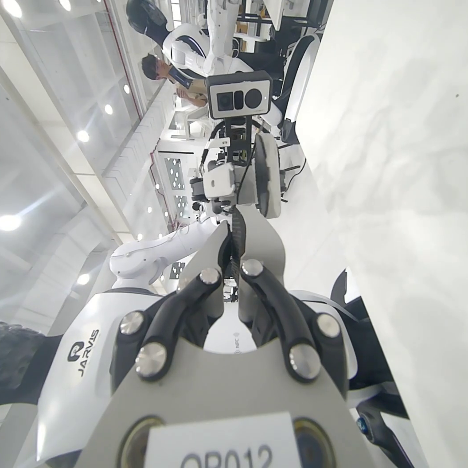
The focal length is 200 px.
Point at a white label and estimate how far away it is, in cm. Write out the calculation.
Pixel: (262, 441)
Edges: (148, 440), (295, 440)
Apparent size = 295 - 148 = 147 px
True size ≈ 3.3 cm
Distance from the camera = focal length × true size / apparent size = 200 × 3.3 / 147 = 4.5 cm
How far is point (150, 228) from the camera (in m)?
4.990
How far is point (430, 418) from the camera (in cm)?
16.6
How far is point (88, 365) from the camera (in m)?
0.338
